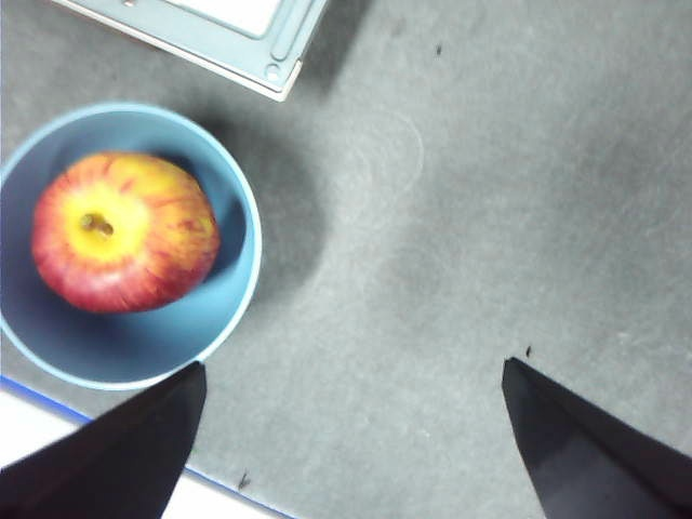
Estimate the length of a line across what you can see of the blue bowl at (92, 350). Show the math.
True size ≈ 12.2 cm
Opposite edges: (130, 104), (130, 388)
Size in pixels = 388 − 104 = 284 px
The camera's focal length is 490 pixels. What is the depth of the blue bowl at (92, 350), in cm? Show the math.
Depth = focal length × true size / size in pixels = 490 × 12.2 / 284 = 21.0 cm
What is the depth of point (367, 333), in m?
0.259
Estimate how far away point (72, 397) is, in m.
0.262
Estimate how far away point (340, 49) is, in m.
0.266
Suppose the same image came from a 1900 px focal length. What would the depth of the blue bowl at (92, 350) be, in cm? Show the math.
Depth = focal length × true size / size in pixels = 1900 × 12.2 / 284 = 81.6 cm
